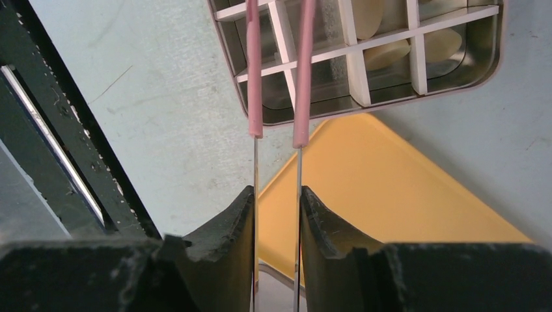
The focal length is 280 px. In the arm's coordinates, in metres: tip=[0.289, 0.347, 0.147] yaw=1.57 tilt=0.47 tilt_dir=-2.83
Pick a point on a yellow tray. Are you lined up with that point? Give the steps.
Yellow tray: at (372, 178)
Going straight down, the gripper lands at: (300, 114)
Offset right in the picture ≈ 0.077 m
Offset up in the picture ≈ -0.066 m
Picture right, in the arm's axes = (cos(yaw), sin(yaw)) = (cos(1.57), sin(1.57)) = (0.001, 1.000)
Picture up, in the arm's axes = (-sin(yaw), cos(yaw)) = (-1.000, 0.001)
Move = offset right × picture right + offset up × picture up = 0.077 × (0.001, 1.000) + (-0.066) × (-1.000, 0.001) = (0.066, 0.077) m
New position = tip + move = (0.289, 0.347) + (0.066, 0.077) = (0.355, 0.424) m
Distance to move = √(0.066² + 0.077²) = 0.101 m
Lined up (within 0.02 m)? 0.101 ≥ 0.02, so no
